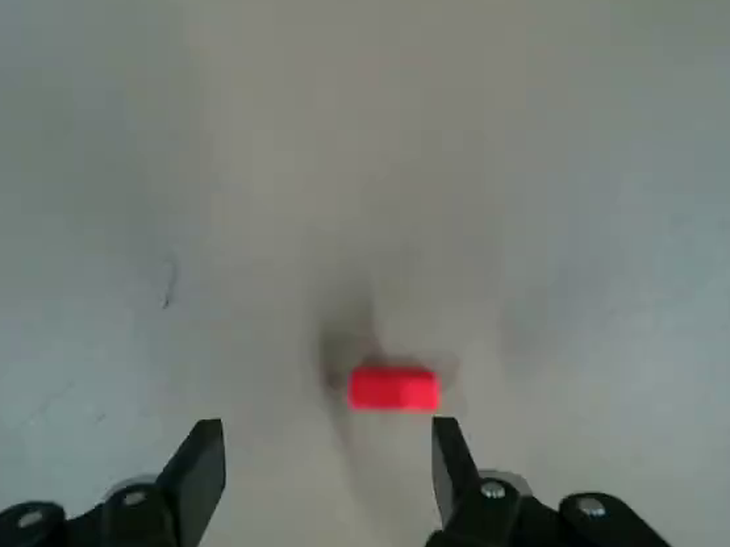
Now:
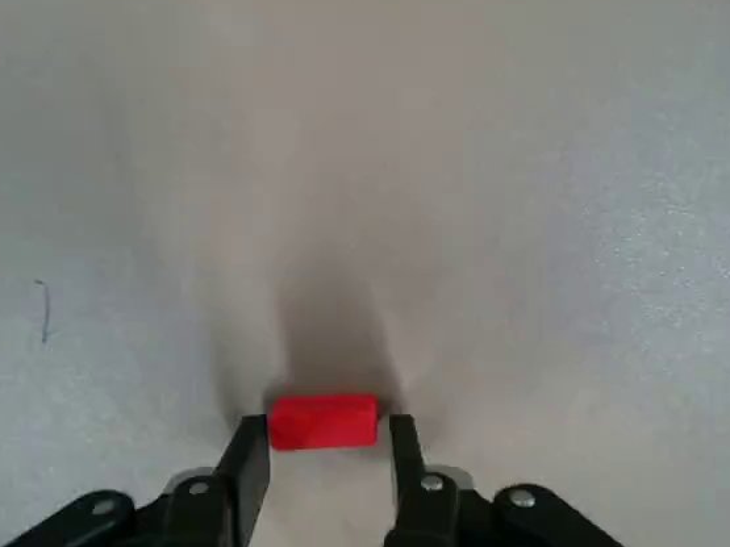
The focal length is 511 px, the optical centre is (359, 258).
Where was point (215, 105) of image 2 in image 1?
[332, 123]
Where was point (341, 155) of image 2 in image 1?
[429, 169]
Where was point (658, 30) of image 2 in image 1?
[688, 87]
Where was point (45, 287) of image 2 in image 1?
[176, 259]
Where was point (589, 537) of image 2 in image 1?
on the gripper
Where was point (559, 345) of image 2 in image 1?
[598, 337]
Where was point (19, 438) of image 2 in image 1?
[136, 386]
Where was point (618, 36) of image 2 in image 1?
[657, 90]
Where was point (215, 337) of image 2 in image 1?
[311, 311]
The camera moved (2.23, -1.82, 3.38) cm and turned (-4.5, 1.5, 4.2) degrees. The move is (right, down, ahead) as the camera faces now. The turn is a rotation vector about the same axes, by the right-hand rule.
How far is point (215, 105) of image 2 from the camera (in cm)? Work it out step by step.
Same point in image 1: (332, 123)
Lens distortion: small
With the camera's turn undone = (332, 123) rotated by (4.5, -1.5, -4.2) degrees = (306, 82)
Disparity in x = 306 − 215 = 91 px
Pixels from centre = 306 − 359 = -53 px
Depth = (focal length × move right − pixels from centre × move ahead) ÷ disparity = (511 × 2.23 − (-53) × 3.38) ÷ 91 = (1139.53 − (-179.14)) ÷ 91 = 1318.67 ÷ 91 = 14.5 cm
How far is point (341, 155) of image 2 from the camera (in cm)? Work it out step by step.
Same point in image 1: (429, 169)
Lens distortion: small
With the camera's turn undone = (429, 169) rotated by (4.5, -1.5, -4.2) degrees = (408, 123)
Disparity in x = 408 − 341 = 67 px
Pixels from centre = 408 − 359 = 49 px
Depth = (focal length × move right − pixels from centre × move ahead) ÷ disparity = (511 × 2.23 − 49 × 3.38) ÷ 67 = (1139.53 − 165.62) ÷ 67 = 973.91 ÷ 67 = 14.5 cm
